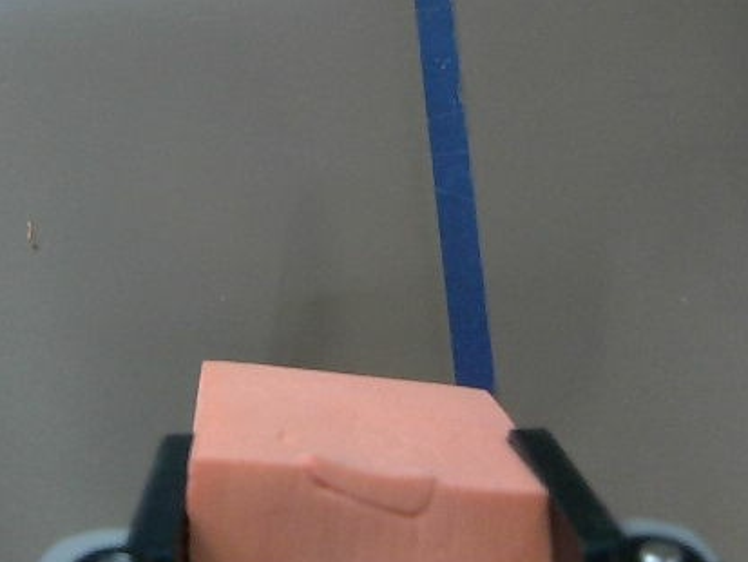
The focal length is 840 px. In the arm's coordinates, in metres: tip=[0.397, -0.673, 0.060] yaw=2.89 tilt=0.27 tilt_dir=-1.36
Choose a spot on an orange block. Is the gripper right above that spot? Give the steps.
Orange block: at (343, 488)
Spot straight below the gripper: (353, 474)
Gap right in the picture ≈ 0.001 m
Gap up in the picture ≈ 0.005 m
Picture right, in the arm's axes = (cos(yaw), sin(yaw)) = (cos(2.89), sin(2.89)) = (-0.969, 0.249)
Picture up, in the arm's axes = (-sin(yaw), cos(yaw)) = (-0.249, -0.969)
Move = gap right × picture right + gap up × picture up = 0.001 × (-0.969, 0.249) + 0.005 × (-0.249, -0.969) = (-0.002, -0.005) m
New position = tip + move = (0.397, -0.673) + (-0.002, -0.005) = (0.395, -0.678) m
Length of the move = √((-0.002)² + (-0.005)²) = 0.005 m
Lined up (within 0.02 m)? 0.005 < 0.02, so yes
